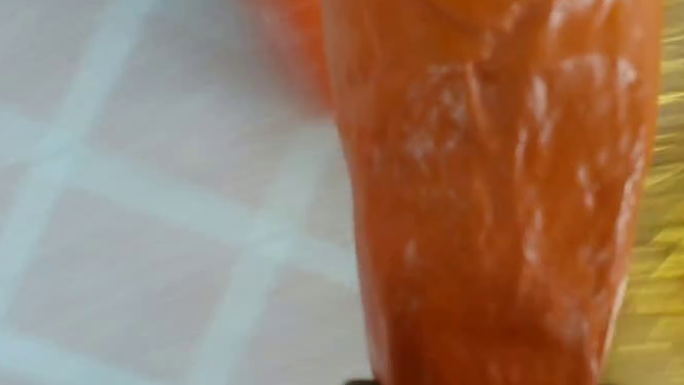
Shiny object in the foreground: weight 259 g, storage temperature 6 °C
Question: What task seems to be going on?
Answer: The gripper seems to be moving close to a shiny object, perhaps to pick it up or put it down.

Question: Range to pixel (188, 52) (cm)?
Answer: 19.4 cm

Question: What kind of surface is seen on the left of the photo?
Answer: It is a pale surface with a pattern of crossing lighter lines, like a checked cloth or tiles.

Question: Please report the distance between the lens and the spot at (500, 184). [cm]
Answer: 8.9 cm

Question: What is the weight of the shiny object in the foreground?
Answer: 259 g

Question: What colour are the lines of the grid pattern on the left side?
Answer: Pale bluish white

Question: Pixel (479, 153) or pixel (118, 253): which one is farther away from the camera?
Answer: pixel (118, 253)

